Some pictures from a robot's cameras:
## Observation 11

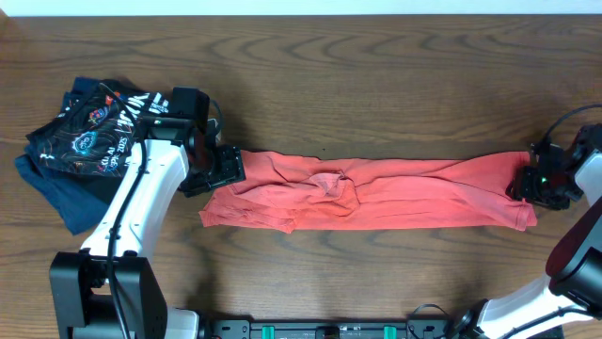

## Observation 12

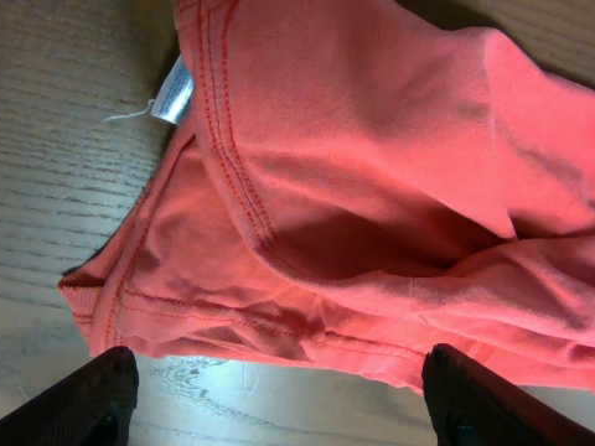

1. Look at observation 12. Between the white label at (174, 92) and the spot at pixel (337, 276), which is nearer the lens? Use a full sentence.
Of the spot at pixel (337, 276) and the white label at (174, 92), the camera is closer to the white label at (174, 92).
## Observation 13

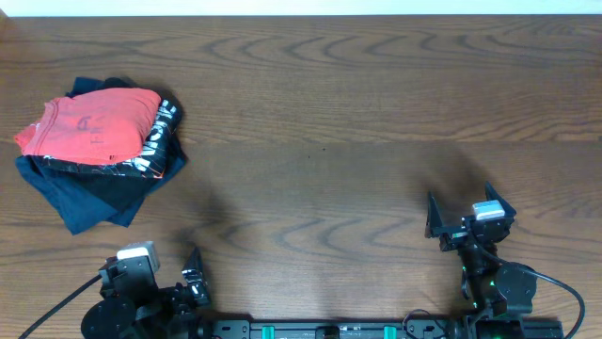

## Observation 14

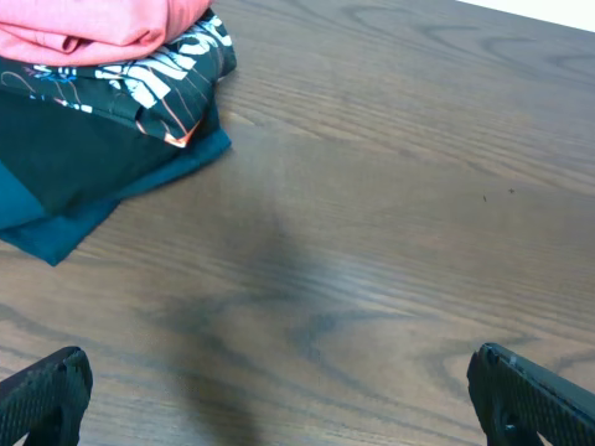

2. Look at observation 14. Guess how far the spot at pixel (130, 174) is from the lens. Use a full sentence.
The range from the camera to the spot at pixel (130, 174) is 0.305 m.
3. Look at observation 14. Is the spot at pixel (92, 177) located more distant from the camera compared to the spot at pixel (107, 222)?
No.
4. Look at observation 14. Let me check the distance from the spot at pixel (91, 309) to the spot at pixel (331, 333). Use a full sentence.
Measured point to point, the spot at pixel (91, 309) and the spot at pixel (331, 333) are 0.190 m apart.
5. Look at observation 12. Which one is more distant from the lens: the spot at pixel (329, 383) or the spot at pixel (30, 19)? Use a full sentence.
Out of the spot at pixel (329, 383) and the spot at pixel (30, 19), the one further from the camera is the spot at pixel (329, 383).
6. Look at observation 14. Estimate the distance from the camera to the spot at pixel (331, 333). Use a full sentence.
The spot at pixel (331, 333) appears at a camera distance of 0.328 m.
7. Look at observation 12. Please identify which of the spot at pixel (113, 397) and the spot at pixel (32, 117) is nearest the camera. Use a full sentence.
Weighing the spot at pixel (113, 397) against the spot at pixel (32, 117) for camera distance, the nearer is the spot at pixel (113, 397).
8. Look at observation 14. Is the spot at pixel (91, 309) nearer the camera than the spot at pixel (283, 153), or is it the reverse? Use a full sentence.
In the depth comparison of the spot at pixel (91, 309) and the spot at pixel (283, 153), the closer one is the spot at pixel (91, 309).
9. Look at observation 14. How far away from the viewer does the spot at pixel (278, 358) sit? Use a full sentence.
The spot at pixel (278, 358) lies at roughly 0.310 m from the camera.
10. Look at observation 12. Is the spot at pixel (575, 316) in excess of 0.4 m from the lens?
No.
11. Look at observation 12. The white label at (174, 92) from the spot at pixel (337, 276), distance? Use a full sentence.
The distance of the white label at (174, 92) from the spot at pixel (337, 276) is about 0.101 m.
